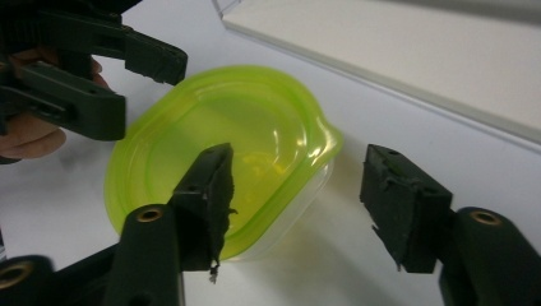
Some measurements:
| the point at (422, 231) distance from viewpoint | 7.1 centimetres |
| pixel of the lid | (203, 123) |
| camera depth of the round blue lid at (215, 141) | No round blue lid in this image |
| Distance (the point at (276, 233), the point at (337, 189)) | 4.5 centimetres |
